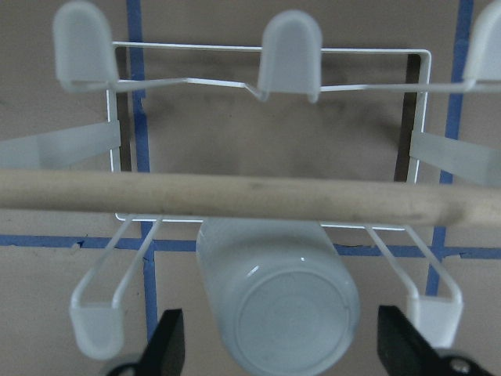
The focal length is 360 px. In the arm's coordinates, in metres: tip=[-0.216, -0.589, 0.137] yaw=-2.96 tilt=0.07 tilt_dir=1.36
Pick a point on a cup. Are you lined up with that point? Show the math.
Cup: at (277, 309)
Spot straight below the gripper: (278, 319)
Gap right in the picture ≈ -0.001 m
Gap up in the picture ≈ 0.015 m
Picture right, in the arm's axes = (cos(yaw), sin(yaw)) = (cos(-2.96), sin(-2.96)) = (-0.984, -0.181)
Picture up, in the arm's axes = (-sin(yaw), cos(yaw)) = (0.181, -0.984)
Move = gap right × picture right + gap up × picture up = -0.001 × (-0.984, -0.181) + 0.015 × (0.181, -0.984) = (0.004, -0.015) m
New position = tip + move = (-0.216, -0.589) + (0.004, -0.015) = (-0.212, -0.604) m
Length of the move = √(0.004² + (-0.015)²) = 0.016 m
Lined up (within 0.02 m)? 0.016 < 0.02, so yes
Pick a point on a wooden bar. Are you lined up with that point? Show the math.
Wooden bar: at (234, 196)
Spot straight below the gripper: (278, 319)
Gap right in the picture ≈ -0.015 m
Gap up in the picture ≈ 0.064 m
Picture right, in the arm's axes = (cos(yaw), sin(yaw)) = (cos(-2.96), sin(-2.96)) = (-0.984, -0.181)
Picture up, in the arm's axes = (-sin(yaw), cos(yaw)) = (0.181, -0.984)
Move = gap right × picture right + gap up × picture up = -0.015 × (-0.984, -0.181) + 0.064 × (0.181, -0.984) = (0.026, -0.060) m
New position = tip + move = (-0.216, -0.589) + (0.026, -0.060) = (-0.190, -0.649) m
Length of the move = √(0.026² + (-0.060)²) = 0.065 m
Lined up (within 0.02 m)? 0.065 ≥ 0.02, so no
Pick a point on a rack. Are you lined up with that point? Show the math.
Rack: at (290, 47)
Spot straight below the gripper: (278, 319)
Gap right in the picture ≈ 0.004 m
Gap up in the picture ≈ 0.109 m
Picture right, in the arm's axes = (cos(yaw), sin(yaw)) = (cos(-2.96), sin(-2.96)) = (-0.984, -0.181)
Picture up, in the arm's axes = (-sin(yaw), cos(yaw)) = (0.181, -0.984)
Move = gap right × picture right + gap up × picture up = 0.004 × (-0.984, -0.181) + 0.109 × (0.181, -0.984) = (0.016, -0.108) m
New position = tip + move = (-0.216, -0.589) + (0.016, -0.108) = (-0.200, -0.697) m
Length of the move = √(0.016² + (-0.108)²) = 0.109 m
Lined up (within 0.02 m)? 0.109 ≥ 0.02, so no
